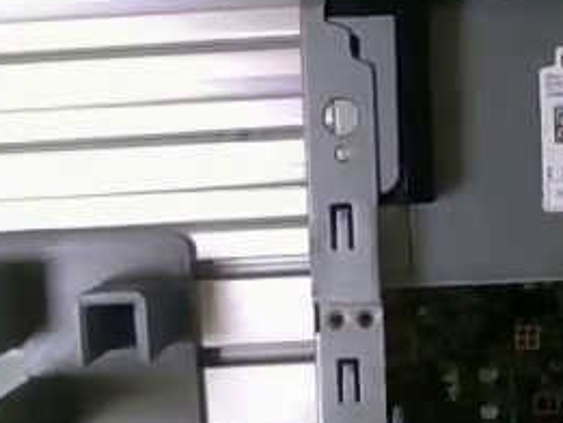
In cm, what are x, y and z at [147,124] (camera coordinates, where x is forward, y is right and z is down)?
(38.4, -5.8, -3.9)

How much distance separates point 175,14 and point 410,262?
0.203 m

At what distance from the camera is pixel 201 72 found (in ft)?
1.245

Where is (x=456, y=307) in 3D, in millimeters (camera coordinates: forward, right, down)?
(362, 75, 41)

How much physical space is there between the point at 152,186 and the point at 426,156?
0.655ft

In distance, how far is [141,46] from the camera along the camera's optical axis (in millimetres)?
382

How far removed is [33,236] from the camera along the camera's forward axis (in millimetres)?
391

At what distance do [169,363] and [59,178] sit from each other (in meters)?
0.096

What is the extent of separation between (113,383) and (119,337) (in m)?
0.028

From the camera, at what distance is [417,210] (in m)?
0.220

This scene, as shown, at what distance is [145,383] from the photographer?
387 millimetres

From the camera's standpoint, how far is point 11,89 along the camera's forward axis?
1.281 feet

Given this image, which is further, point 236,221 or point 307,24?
point 236,221

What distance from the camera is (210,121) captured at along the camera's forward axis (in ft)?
1.248

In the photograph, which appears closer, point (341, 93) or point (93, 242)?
point (341, 93)

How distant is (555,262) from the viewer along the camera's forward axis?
0.218 meters

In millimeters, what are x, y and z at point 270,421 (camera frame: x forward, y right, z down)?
(387, -4, 94)

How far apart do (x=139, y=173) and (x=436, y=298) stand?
0.466 feet

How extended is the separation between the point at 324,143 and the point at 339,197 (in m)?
0.014

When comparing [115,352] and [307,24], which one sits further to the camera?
[115,352]

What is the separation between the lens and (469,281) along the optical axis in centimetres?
22.1
